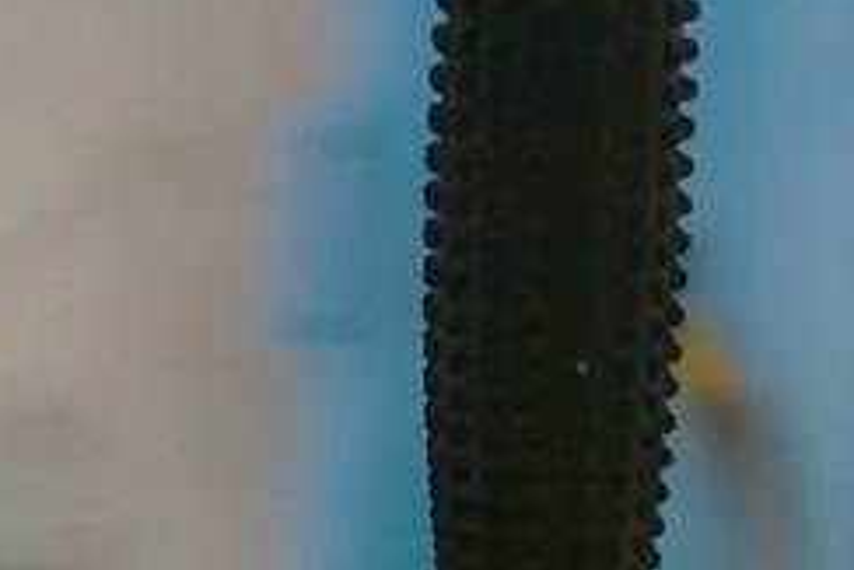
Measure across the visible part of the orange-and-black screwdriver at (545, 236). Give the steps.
Actual size ≈ 1.3 cm
Endpoints: (429, 232), (680, 242)
Apparent size = √((680 − 429)² + (242 − 232)²) = 251 px
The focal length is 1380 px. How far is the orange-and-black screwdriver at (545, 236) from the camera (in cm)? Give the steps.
Distance = focal length × actual size ÷ apparent size = 1380 × 1.3 ÷ 251 = 7.1 cm
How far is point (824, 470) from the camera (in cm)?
29.9
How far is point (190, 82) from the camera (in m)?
0.37
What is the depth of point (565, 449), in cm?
7.1
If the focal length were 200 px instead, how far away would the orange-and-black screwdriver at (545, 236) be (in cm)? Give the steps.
Distance = focal length × actual size ÷ apparent size = 200 × 1.3 ÷ 251 = 1.0 cm
